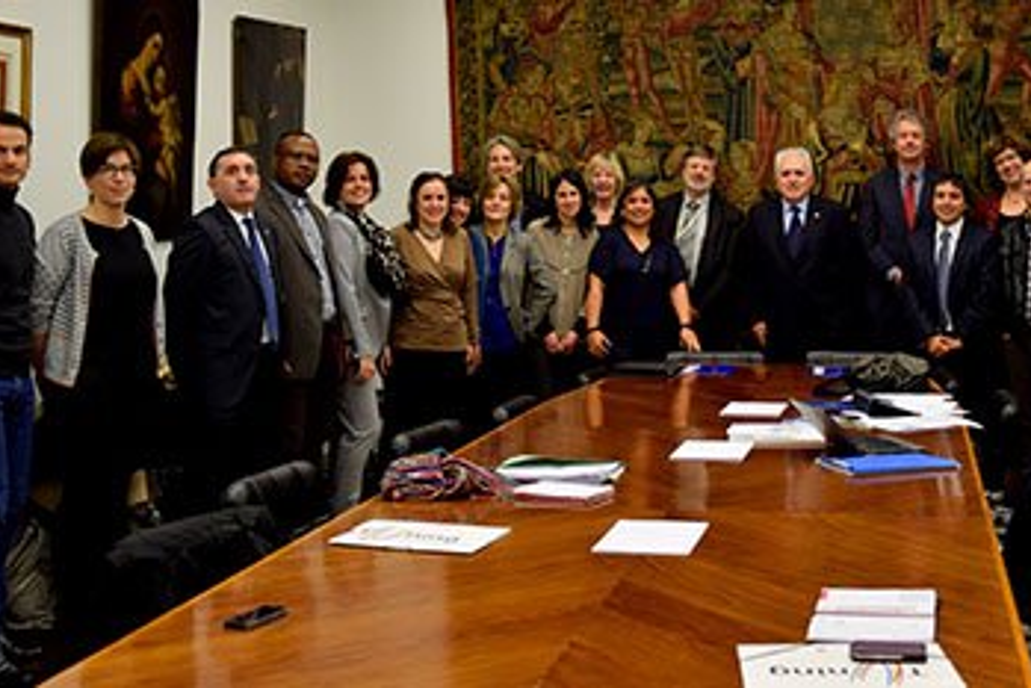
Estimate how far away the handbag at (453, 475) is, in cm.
303.7
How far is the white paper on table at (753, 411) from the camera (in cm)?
432.0
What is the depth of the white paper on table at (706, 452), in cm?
352.6
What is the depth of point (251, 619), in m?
2.076
